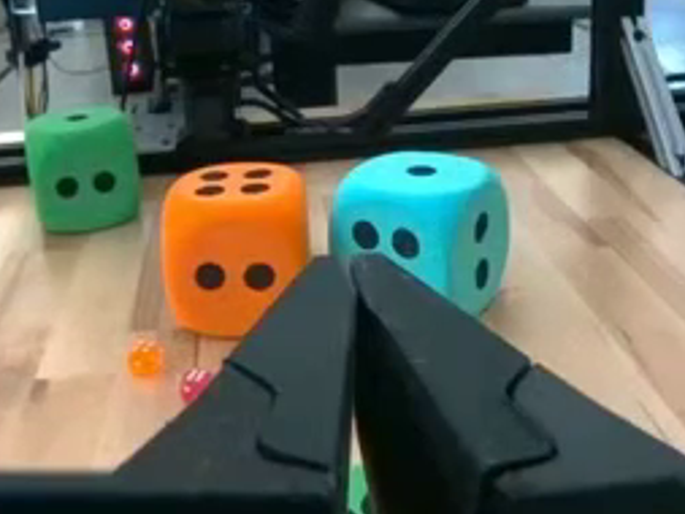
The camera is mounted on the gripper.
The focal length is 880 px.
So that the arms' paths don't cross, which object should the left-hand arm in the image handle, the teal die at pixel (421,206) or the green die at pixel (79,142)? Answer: the green die
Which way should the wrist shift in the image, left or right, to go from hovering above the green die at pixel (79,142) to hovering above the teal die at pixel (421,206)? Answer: right
